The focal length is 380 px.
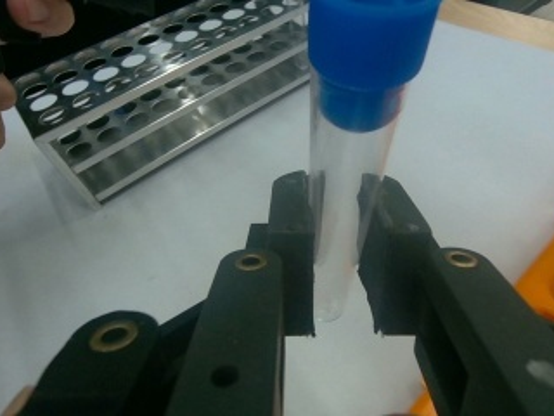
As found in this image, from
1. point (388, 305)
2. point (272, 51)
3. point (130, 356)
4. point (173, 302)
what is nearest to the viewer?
point (130, 356)

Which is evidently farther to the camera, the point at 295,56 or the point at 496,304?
the point at 295,56

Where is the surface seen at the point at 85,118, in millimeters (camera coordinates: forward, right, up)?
(261, -127, 60)

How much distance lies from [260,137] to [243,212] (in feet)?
0.268

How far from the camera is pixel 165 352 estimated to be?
2.46 inches

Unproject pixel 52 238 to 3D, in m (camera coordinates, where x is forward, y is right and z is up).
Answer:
(0.292, -0.166, -0.023)

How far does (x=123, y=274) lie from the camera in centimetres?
25.6

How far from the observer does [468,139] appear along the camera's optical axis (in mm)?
276

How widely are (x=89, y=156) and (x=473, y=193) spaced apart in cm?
26.9

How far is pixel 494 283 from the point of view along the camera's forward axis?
0.210ft

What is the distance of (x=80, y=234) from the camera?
11.38 inches

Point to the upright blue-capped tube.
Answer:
(355, 146)

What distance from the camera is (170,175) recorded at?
31.3 centimetres

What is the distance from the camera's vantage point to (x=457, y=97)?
1.020 feet

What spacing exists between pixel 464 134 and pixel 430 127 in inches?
1.06

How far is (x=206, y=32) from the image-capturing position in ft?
1.013

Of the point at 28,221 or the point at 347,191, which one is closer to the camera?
the point at 347,191

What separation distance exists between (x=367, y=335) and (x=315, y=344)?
0.092 feet
